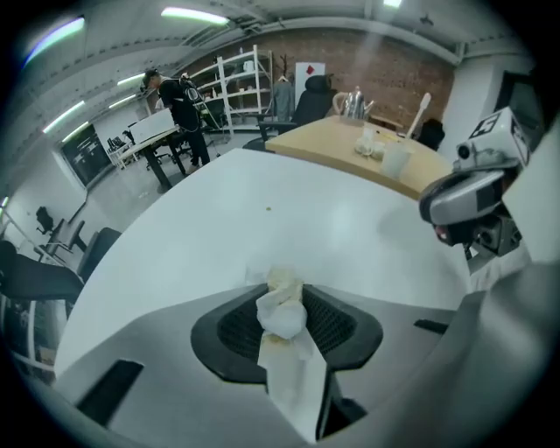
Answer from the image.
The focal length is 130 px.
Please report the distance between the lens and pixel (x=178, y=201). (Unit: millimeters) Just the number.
205

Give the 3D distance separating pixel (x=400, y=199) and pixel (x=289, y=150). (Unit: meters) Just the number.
0.314

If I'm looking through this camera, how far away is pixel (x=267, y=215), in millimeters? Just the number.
182

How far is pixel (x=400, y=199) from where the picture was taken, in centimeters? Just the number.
20.8

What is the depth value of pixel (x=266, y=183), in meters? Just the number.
0.230

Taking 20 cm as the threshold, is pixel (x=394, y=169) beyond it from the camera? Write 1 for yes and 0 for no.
1

